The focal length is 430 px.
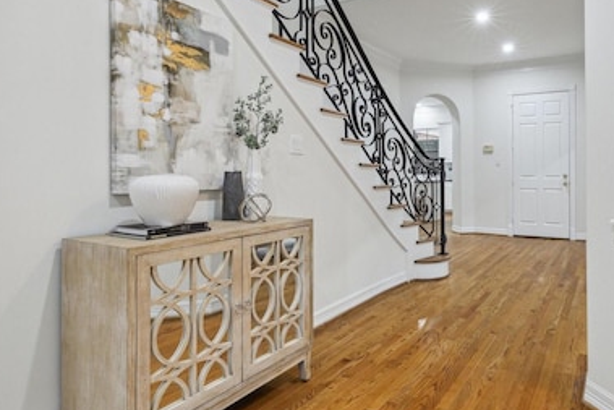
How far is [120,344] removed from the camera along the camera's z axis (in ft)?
5.09

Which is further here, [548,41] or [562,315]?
[548,41]

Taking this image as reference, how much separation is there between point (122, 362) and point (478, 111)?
21.3ft

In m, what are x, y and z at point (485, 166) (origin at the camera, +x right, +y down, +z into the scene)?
(2.96, -0.64, 6.64)

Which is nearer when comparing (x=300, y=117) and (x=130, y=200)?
(x=130, y=200)

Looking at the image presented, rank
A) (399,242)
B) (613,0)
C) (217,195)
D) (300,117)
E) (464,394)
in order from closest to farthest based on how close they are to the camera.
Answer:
(613,0) → (464,394) → (217,195) → (300,117) → (399,242)

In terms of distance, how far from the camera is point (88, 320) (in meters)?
1.67

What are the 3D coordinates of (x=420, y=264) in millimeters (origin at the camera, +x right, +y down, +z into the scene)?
(1121, 578, 4067)

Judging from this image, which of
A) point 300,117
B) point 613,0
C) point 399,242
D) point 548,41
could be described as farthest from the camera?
point 548,41

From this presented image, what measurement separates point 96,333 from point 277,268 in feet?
2.41

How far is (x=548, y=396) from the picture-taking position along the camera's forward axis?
190 centimetres

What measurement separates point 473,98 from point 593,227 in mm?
5460

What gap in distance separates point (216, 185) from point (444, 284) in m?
2.52

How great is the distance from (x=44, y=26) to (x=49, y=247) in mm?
781

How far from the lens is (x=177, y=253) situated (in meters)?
1.67

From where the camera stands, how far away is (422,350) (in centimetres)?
252

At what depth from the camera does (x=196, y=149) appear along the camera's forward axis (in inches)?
87.2

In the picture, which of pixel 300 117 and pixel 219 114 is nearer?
pixel 219 114

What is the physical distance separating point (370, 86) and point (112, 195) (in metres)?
2.48

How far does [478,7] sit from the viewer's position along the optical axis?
4.08 m

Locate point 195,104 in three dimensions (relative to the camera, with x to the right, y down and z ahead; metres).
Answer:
(-0.51, -0.49, 2.18)

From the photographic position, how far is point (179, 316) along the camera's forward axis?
5.62 feet

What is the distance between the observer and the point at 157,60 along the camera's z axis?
2017 mm
